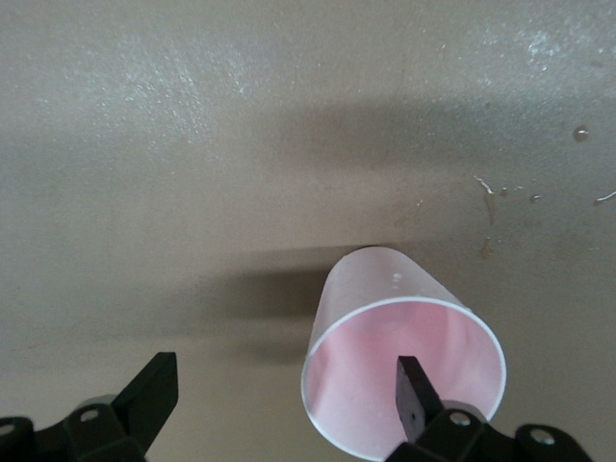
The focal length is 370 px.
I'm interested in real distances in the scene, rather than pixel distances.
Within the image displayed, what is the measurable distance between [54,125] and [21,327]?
0.126 m

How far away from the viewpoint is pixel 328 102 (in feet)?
0.617

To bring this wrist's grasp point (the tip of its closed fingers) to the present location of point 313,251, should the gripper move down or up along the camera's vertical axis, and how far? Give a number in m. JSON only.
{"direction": "up", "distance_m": 0.053}

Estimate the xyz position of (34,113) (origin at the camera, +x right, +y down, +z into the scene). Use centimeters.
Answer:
(-14.0, -6.2, 18.7)

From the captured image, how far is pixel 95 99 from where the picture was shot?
18.6 centimetres

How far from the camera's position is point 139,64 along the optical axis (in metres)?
0.181

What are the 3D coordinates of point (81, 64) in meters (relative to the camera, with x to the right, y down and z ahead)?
(-0.112, -0.083, 0.181)

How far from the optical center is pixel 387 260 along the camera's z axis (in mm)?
185

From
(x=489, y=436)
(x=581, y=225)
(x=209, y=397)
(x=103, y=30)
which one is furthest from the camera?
(x=209, y=397)

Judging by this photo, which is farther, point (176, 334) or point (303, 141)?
point (176, 334)

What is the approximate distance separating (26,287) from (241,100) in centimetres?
16.7

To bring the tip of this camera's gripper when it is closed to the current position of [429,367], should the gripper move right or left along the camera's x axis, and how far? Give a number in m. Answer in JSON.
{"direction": "right", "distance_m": 0.070}

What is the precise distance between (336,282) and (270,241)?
0.050 meters

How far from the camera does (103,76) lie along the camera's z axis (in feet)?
0.599

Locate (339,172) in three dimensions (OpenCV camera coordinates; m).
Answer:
(0.015, -0.033, 0.199)

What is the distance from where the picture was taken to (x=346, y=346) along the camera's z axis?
0.208 meters

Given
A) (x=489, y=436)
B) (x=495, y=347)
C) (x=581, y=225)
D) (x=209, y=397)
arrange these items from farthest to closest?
(x=209, y=397) → (x=581, y=225) → (x=495, y=347) → (x=489, y=436)

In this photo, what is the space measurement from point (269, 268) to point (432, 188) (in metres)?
0.101

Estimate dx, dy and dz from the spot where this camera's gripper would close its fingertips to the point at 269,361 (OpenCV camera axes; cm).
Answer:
(-1.6, 1.7, 7.1)

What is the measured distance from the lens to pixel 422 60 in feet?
0.599

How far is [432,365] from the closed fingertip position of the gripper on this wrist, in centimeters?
7.5

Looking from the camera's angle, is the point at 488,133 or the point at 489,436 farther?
the point at 488,133

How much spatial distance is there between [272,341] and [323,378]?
0.068 meters

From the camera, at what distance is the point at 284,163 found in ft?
0.646

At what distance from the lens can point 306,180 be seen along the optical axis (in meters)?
0.200

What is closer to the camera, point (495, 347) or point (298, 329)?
point (495, 347)

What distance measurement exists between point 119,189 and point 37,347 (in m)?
0.120
